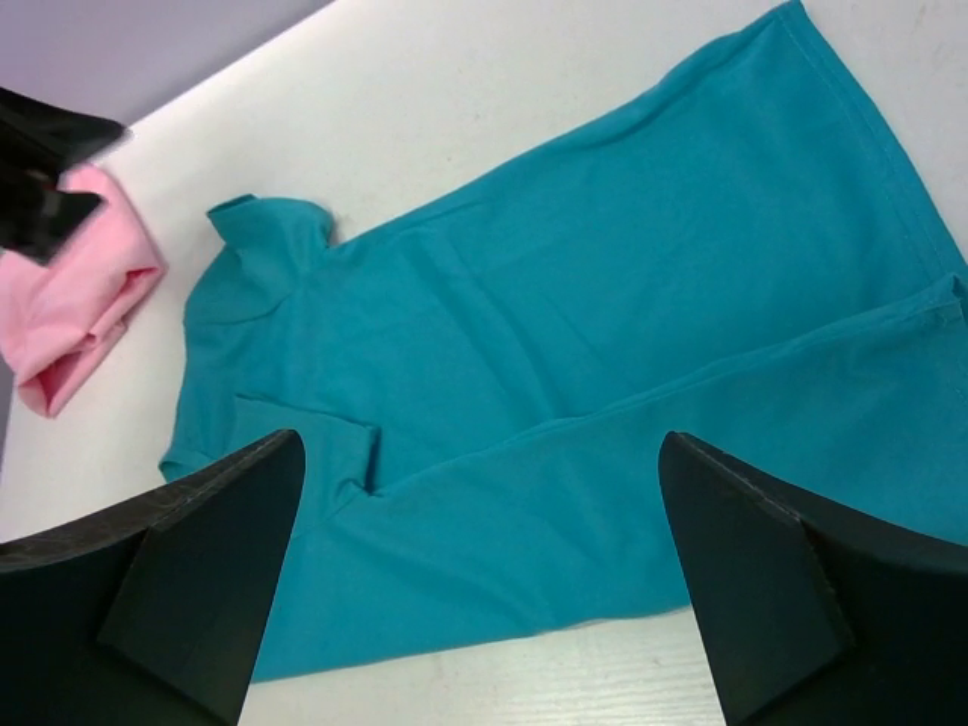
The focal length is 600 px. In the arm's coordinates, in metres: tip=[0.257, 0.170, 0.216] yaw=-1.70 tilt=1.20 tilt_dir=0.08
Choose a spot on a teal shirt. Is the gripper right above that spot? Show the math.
Teal shirt: at (720, 263)
Spot straight below the gripper: (657, 486)
Error right in the image ≈ 0.046 m
Error up in the image ≈ 0.127 m
Image right, in the arm's axes = (cos(yaw), sin(yaw)) = (cos(-1.70), sin(-1.70)) = (-0.129, -0.992)
Image up, in the arm's axes = (-sin(yaw), cos(yaw)) = (0.992, -0.129)
Move = error right · image right + error up · image up = 0.046 · (-0.129, -0.992) + 0.127 · (0.992, -0.129) = (0.120, -0.062) m
Goal = tip + move = (0.257, 0.170) + (0.120, -0.062) = (0.377, 0.108) m
Distance to move = √(0.120² + (-0.062)²) = 0.135 m
Lined up (within 0.02 m)? 0.135 ≥ 0.02, so no
